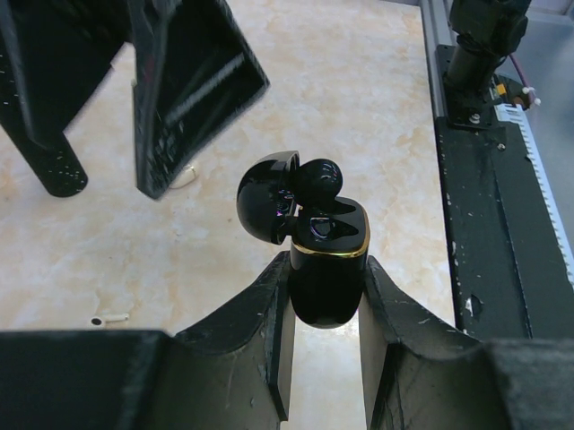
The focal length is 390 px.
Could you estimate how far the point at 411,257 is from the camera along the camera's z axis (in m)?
0.373

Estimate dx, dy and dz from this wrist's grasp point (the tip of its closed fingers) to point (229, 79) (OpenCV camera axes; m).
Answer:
(-0.042, -0.083, 0.037)

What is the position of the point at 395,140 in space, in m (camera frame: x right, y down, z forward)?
(0.137, -0.094, 0.475)

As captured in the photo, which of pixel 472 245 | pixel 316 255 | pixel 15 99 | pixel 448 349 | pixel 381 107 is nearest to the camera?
pixel 448 349

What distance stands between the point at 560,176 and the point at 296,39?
42.5cm

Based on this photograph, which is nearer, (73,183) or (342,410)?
(342,410)

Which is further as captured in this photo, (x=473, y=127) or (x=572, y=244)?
(x=473, y=127)

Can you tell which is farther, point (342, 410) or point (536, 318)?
point (536, 318)

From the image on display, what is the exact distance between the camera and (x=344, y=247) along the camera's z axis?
10.2cm

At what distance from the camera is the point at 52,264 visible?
1.183ft

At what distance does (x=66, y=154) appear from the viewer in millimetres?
380

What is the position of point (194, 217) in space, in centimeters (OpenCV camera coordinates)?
(-9.1, 0.2, 39.6)

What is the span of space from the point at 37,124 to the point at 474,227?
0.381m

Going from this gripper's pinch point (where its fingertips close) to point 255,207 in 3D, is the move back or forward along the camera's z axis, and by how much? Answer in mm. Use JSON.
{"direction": "back", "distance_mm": 45}

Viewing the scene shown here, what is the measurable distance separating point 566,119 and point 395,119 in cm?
25.2

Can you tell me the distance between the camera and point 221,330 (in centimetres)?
7.9

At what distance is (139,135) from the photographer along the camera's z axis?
6.67 inches

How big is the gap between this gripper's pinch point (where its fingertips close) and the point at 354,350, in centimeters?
19.9

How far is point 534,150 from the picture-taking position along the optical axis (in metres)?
0.466

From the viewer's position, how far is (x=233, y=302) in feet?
0.321

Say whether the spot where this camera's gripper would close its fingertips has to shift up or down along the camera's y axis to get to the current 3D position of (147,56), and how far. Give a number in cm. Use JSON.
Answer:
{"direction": "up", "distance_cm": 8.0}

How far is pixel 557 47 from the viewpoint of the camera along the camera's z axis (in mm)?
626

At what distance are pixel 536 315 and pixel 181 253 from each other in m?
0.333

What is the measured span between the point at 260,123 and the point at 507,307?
0.340m

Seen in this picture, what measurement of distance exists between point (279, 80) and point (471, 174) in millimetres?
284

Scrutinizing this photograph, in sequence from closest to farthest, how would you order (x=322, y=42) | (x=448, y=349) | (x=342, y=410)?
(x=448, y=349) < (x=342, y=410) < (x=322, y=42)

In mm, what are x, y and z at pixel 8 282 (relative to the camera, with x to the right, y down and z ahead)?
(-234, 57, 350)
